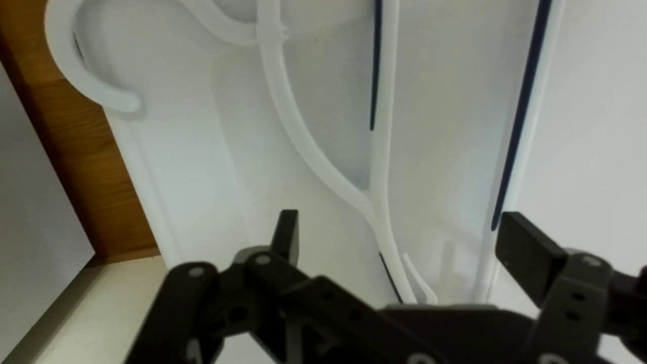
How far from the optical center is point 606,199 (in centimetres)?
22.6

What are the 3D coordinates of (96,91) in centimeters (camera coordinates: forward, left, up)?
(16.5, 10.2, 4.1)

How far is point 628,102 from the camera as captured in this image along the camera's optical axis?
0.198 metres

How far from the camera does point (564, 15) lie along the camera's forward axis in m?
0.174

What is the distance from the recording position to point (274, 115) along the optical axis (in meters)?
0.181

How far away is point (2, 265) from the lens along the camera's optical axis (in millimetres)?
615

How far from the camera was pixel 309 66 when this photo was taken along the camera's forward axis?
0.173 meters

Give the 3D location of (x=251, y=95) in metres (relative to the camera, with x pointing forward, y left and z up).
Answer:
(0.175, 0.035, 0.042)

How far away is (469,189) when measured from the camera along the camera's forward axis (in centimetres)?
21.1

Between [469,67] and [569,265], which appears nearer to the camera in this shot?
[569,265]

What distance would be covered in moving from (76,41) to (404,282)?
8.30 inches

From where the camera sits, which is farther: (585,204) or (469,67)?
(585,204)

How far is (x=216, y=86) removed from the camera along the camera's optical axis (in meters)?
0.172

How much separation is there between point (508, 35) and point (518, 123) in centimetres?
4.6

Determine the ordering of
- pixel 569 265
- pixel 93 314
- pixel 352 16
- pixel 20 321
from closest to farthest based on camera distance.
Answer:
pixel 569 265
pixel 352 16
pixel 20 321
pixel 93 314

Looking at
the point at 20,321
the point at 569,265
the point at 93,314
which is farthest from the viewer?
the point at 93,314

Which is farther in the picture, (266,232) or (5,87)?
(5,87)

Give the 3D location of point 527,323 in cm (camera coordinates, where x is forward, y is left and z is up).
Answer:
(9.0, -4.9, -3.4)

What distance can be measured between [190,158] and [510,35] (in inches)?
6.53

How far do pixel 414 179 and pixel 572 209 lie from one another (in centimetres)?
10.5

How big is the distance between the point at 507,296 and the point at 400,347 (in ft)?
0.703

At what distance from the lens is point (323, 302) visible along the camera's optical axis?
88 mm

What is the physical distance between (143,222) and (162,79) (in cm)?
79.9
